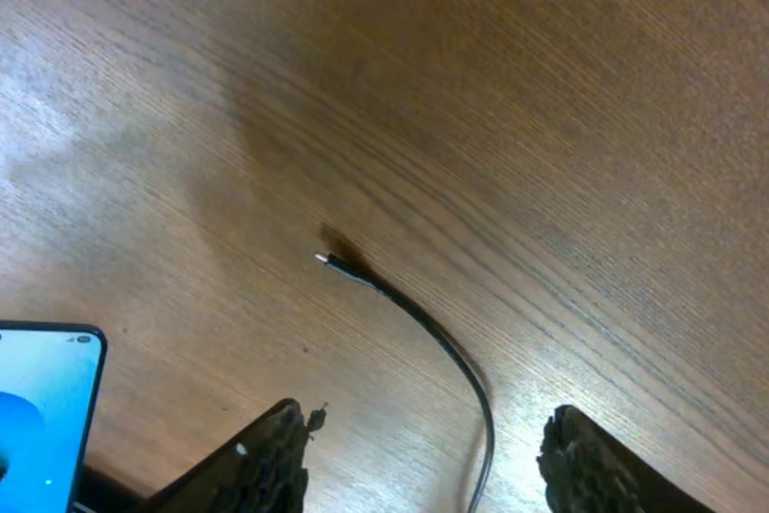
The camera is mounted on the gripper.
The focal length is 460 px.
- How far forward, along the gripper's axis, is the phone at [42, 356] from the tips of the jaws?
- 3.3 in forward.
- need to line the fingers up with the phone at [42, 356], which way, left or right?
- Left, that's it.
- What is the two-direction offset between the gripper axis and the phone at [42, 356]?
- Go 6.5 in left and 1.9 in down.
